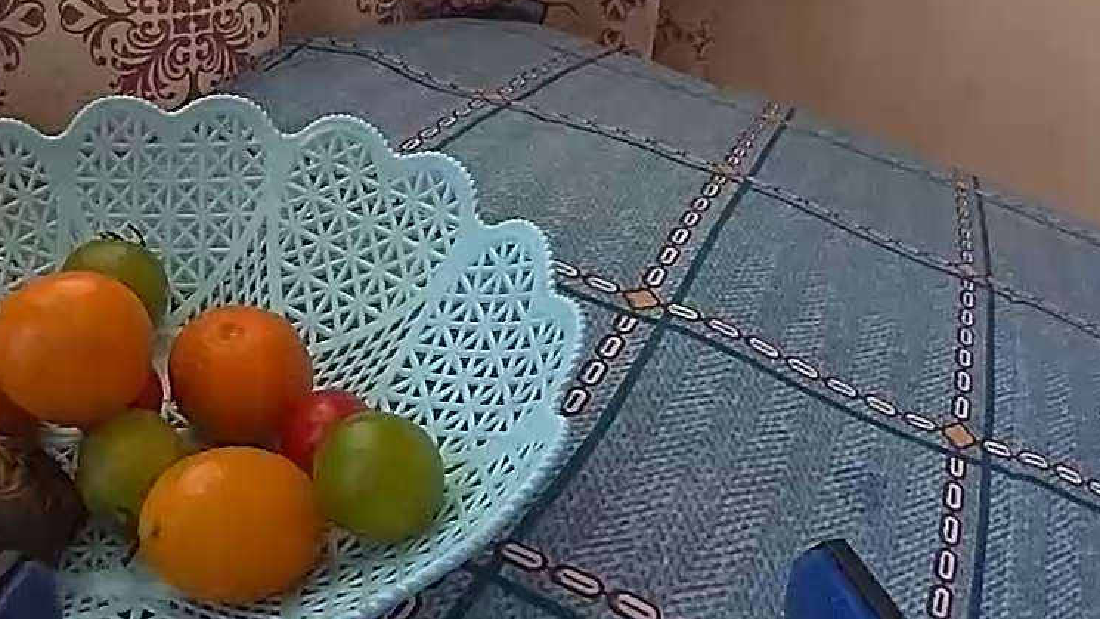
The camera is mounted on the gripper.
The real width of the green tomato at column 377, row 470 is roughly 3 centimetres.
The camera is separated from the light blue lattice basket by 27 centimetres.
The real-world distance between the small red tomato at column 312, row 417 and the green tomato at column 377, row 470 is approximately 3 centimetres.
